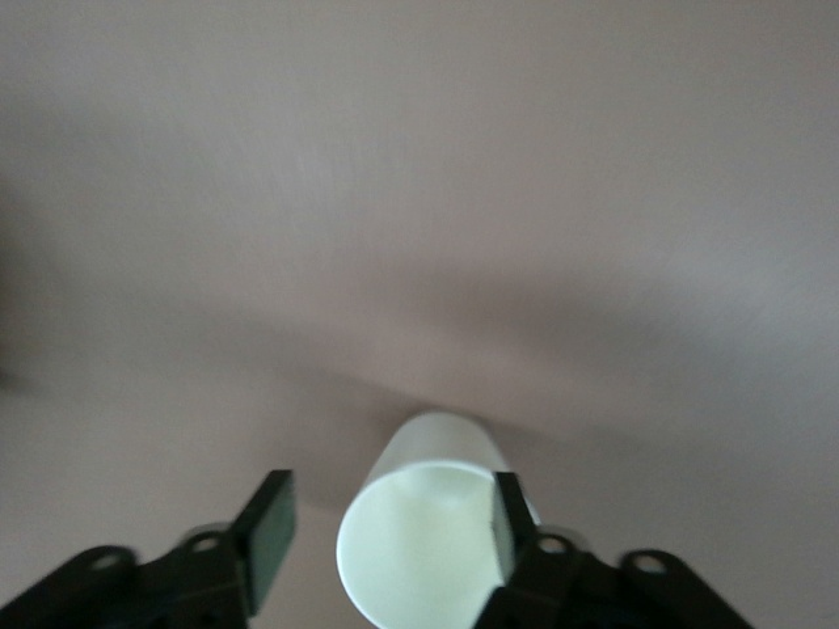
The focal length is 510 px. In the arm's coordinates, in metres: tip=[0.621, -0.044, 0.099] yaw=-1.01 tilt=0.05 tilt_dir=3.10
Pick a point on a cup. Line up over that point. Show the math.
Cup: at (417, 562)
Spot straight below the gripper: (400, 462)
Gap right in the image: about 0.004 m
Gap up in the image: about -0.051 m
Image right, in the arm's axes = (cos(yaw), sin(yaw)) = (cos(-1.01), sin(-1.01)) = (0.532, -0.847)
Image up, in the arm's axes = (-sin(yaw), cos(yaw)) = (0.847, 0.532)
Move = gap right * image right + gap up * image up = 0.004 * (0.532, -0.847) + (-0.051) * (0.847, 0.532) = (-0.041, -0.031) m
New position = tip + move = (0.621, -0.044) + (-0.041, -0.031) = (0.580, -0.075) m
Distance to move = sqrt((-0.041)^2 + (-0.031)^2) = 0.051 m
Lined up before moving (within 0.02 m)? 0.051 >= 0.02, so no
